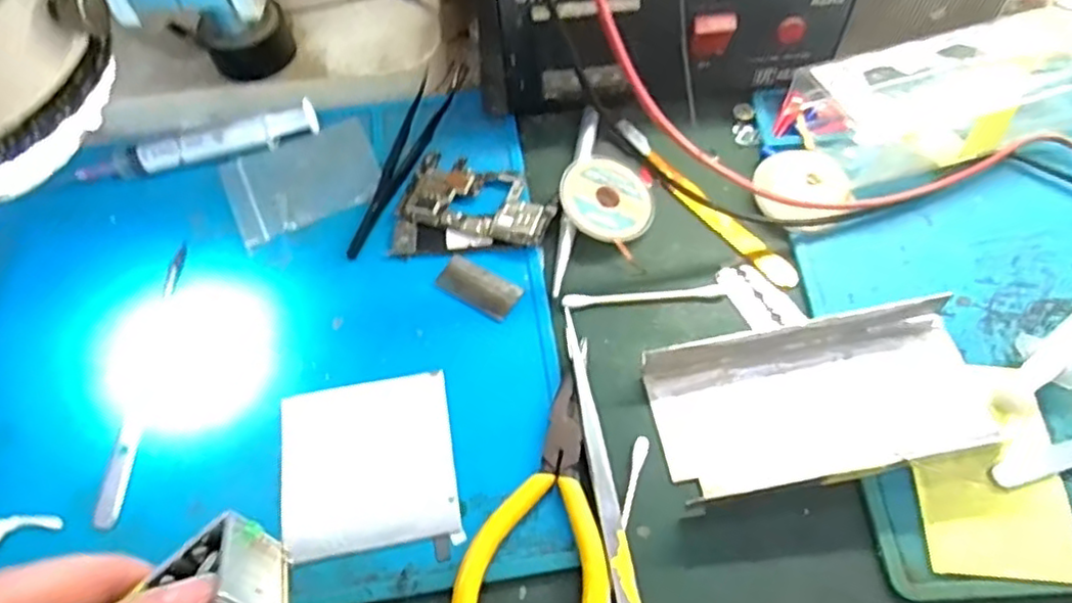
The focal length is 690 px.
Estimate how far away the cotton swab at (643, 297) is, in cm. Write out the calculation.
Edges: (560, 302), (725, 290)
Real size across the view: about 7.3 cm
Size in the image = sqrt((725 - 560)^2 + (302 - 290)^2) = 165 px
Depth = focal length * real size / size in the image = 690 * 7.3 / 165 = 30.5 cm
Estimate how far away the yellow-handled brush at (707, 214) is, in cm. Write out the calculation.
Edges: (618, 129), (797, 286)
Real size across the view: about 11.3 cm
Size in the image = sqrt((797 - 618)^2 + (286 - 129)^2) = 238 px
Depth = focal length * real size / size in the image = 690 * 11.3 / 238 = 32.8 cm
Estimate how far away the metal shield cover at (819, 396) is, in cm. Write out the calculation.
Edges: (656, 428), (970, 368)
Real size across the view: about 12.4 cm
Size in the image = sqrt((970 - 656)^2 + (428 - 368)^2) = 320 px
Depth = focal length * real size / size in the image = 690 * 12.4 / 320 = 26.7 cm
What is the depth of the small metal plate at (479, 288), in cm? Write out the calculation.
Edges: (444, 268), (514, 307)
Real size across the view: about 3.6 cm
Size in the image = sqrt((514 - 444)^2 + (307 - 268)^2) = 80 px
Depth = focal length * real size / size in the image = 690 * 3.6 / 80 = 31.1 cm
